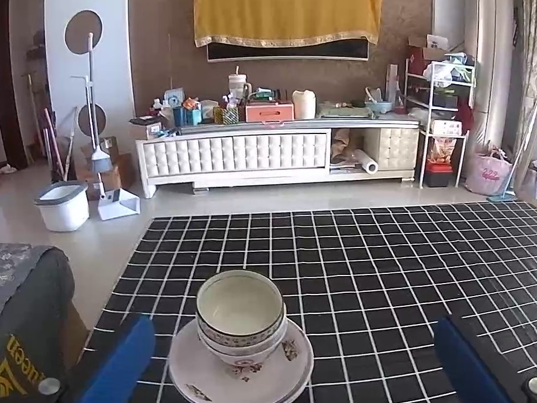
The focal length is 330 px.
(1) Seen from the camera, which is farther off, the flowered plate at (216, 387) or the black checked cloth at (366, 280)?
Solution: The black checked cloth.
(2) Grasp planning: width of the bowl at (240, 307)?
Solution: 9.9 cm.
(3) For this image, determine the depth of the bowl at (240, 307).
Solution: 35.9 cm.
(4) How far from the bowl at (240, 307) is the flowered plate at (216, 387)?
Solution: 11.3 cm.
